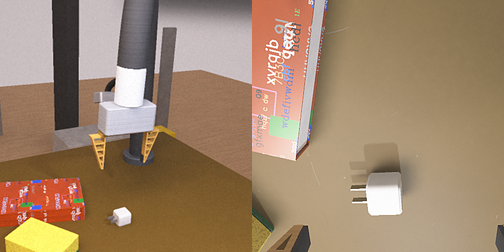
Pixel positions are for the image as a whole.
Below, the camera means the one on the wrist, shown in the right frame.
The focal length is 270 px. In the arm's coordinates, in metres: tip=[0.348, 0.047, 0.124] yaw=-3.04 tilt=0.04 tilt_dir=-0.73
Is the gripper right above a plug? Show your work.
Plug: pixel (382, 194)
Spot straight below the gripper: (404, 143)
Gap right in the picture ~ -0.017 m
Gap up in the picture ~ -0.033 m
Picture right, in the arm's axes = (cos(yaw), sin(yaw)) = (cos(-3.04), sin(-3.04)) = (-0.995, -0.101)
Picture up, in the arm's axes = (-sin(yaw), cos(yaw)) = (0.101, -0.995)
Move = gap right * picture right + gap up * picture up = -0.017 * (-0.995, -0.101) + (-0.033) * (0.101, -0.995) = (0.014, 0.035) m
Goal = tip + move = (0.348, 0.047) + (0.014, 0.035) = (0.362, 0.082) m
Distance to move = sqrt(0.014**2 + 0.035**2) = 0.038 m
Lined up (within 0.02 m)? 0.038 >= 0.02, so no
